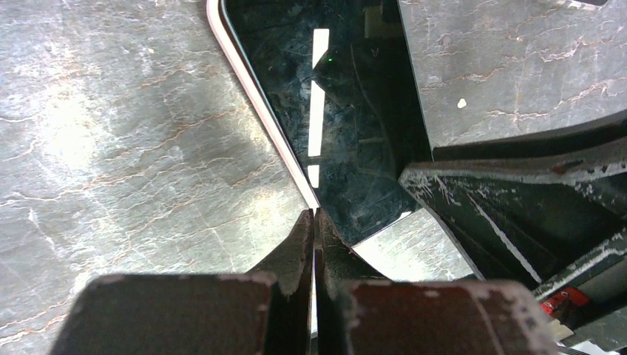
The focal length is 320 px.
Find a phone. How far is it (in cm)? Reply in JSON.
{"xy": [316, 52], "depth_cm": 14.0}
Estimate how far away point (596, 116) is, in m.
0.270
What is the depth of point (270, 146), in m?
0.158
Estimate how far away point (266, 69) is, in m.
0.135
